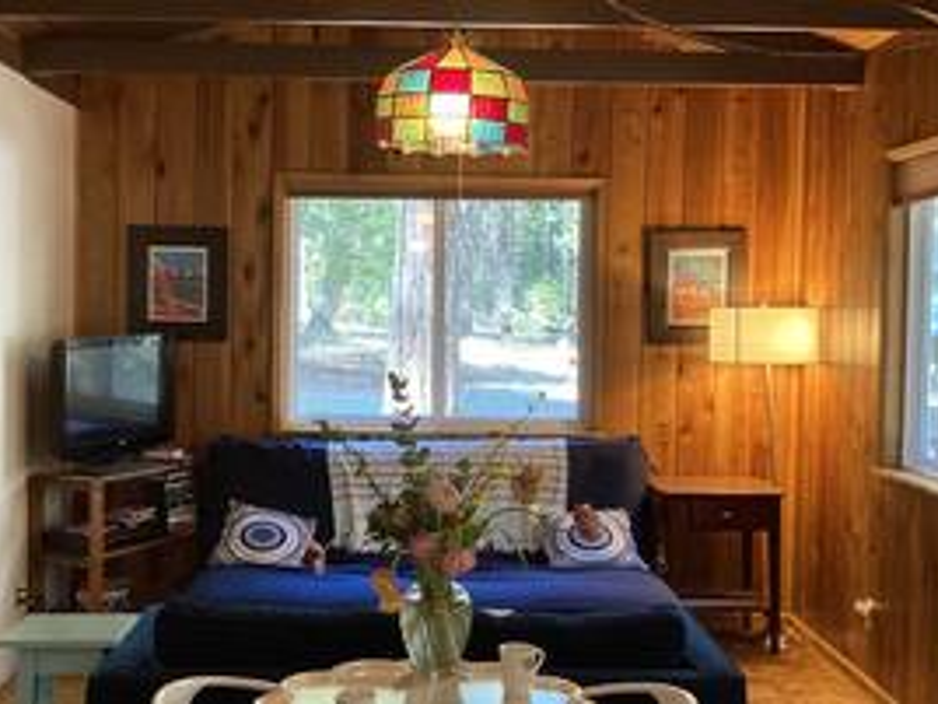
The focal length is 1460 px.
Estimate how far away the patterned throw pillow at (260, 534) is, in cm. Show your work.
Edge pixels: (220, 537), (323, 549)
Actual size: about 40.3 cm
Size in pixels = sqrt((323 - 220)^2 + (549 - 537)^2) = 104 px
Depth = focal length * actual size / size in pixels = 1460 * 40.3 / 104 = 565.7 cm
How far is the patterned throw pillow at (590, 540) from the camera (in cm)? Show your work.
Edge pixels: (544, 540), (636, 542)
Actual size: about 36.1 cm
Size in pixels = sqrt((636 - 544)^2 + (542 - 540)^2) = 92 px
Depth = focal length * actual size / size in pixels = 1460 * 36.1 / 92 = 572.9 cm
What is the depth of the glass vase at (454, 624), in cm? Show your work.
Edge pixels: (418, 581), (418, 668)
Actual size: about 17.0 cm
Size in pixels = 668 - 581 = 87 px
Depth = focal length * actual size / size in pixels = 1460 * 17.0 / 87 = 285.3 cm
